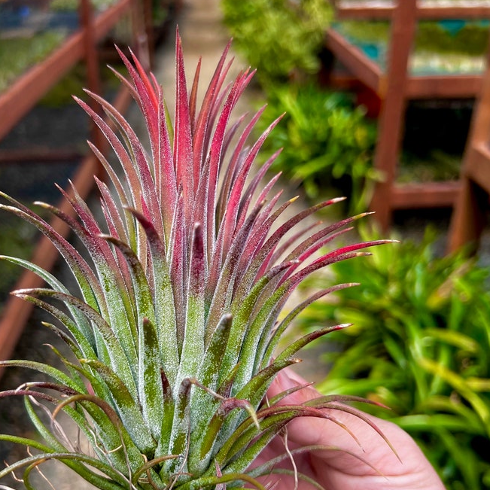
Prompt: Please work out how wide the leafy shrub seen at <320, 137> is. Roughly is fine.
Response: Roughly 45 cm.

